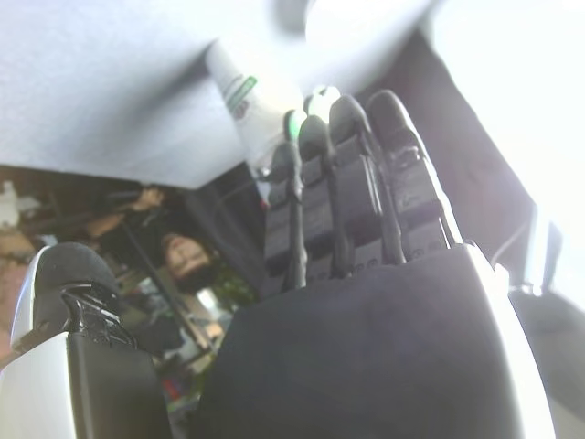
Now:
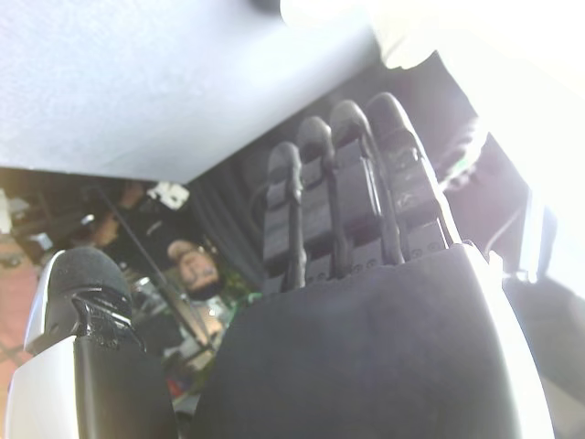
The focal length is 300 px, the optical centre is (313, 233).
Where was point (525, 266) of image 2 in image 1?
[530, 279]
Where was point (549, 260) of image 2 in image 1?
[554, 275]
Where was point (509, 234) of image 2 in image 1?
[515, 248]
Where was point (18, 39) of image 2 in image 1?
[67, 52]
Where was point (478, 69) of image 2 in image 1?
[487, 88]
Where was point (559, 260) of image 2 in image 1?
[563, 274]
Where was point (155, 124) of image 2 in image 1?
[177, 132]
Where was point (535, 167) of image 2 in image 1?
[541, 184]
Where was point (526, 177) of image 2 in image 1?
[532, 193]
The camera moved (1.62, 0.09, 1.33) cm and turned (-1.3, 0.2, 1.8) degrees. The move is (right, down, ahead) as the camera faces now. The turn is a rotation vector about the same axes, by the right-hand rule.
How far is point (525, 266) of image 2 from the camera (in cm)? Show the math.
Same point in image 1: (530, 279)
Lens distortion: small
Corrected for the turn = (530, 279) rotated by (1.3, -0.2, -1.8) degrees = (529, 265)
Disparity in x = 529 - 525 = 4 px, too small to triangulate
Depth ~ 49.5 cm
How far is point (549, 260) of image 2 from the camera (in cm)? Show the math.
Same point in image 1: (554, 275)
Lens distortion: small
Corrected for the turn = (554, 275) rotated by (1.3, -0.2, -1.8) degrees = (553, 260)
Disparity in x = 553 - 549 = 4 px, too small to triangulate
Depth ~ 54.2 cm
